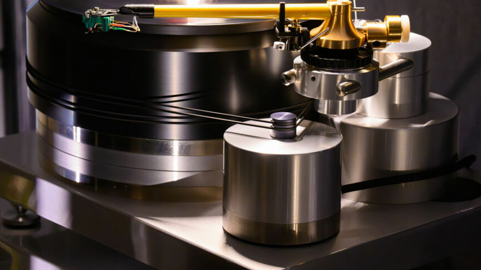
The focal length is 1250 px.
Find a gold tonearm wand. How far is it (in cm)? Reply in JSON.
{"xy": [290, 12], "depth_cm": 115.2}
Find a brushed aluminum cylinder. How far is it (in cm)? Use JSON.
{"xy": [282, 184], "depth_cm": 109.4}
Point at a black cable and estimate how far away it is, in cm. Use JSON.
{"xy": [410, 176], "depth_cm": 119.5}
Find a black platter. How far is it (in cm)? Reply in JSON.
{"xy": [160, 50], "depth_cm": 115.9}
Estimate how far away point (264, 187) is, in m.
1.098
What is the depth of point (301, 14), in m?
1.151
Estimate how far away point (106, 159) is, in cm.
121.4
